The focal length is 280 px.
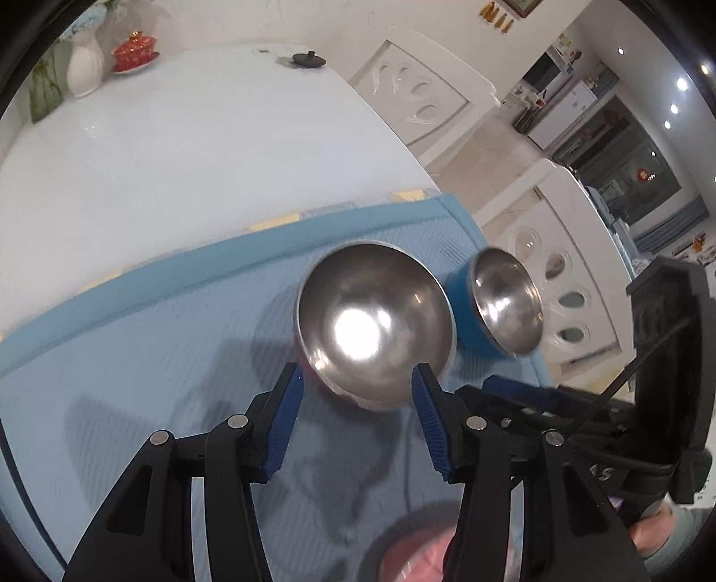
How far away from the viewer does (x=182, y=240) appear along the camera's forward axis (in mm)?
207

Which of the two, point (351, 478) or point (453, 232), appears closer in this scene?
point (351, 478)

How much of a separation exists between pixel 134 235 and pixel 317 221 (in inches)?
7.22

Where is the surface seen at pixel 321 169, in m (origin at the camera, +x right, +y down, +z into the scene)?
(-0.042, -0.156, 0.299)

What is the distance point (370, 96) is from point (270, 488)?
2.283 feet

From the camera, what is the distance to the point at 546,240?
0.333 m

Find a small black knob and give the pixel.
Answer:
(309, 58)

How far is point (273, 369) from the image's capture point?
0.192 metres

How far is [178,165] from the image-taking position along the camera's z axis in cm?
23.2

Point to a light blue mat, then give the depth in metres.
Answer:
(157, 358), 0.160 metres

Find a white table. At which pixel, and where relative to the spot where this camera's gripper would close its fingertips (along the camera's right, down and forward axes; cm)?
[179, 157], offset (-20.3, -19.9, 10.5)

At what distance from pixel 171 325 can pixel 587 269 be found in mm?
504

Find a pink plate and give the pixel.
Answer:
[416,551]

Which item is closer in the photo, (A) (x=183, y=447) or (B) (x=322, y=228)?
(A) (x=183, y=447)

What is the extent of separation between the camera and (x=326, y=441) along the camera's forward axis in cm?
18.5

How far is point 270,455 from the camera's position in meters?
0.066

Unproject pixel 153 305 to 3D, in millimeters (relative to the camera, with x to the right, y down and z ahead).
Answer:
(-158, 5, 171)

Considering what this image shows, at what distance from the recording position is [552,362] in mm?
364

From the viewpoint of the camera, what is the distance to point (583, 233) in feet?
0.934

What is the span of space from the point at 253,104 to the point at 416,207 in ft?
0.945

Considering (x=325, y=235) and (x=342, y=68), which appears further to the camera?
(x=342, y=68)

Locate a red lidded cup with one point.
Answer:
[134, 49]
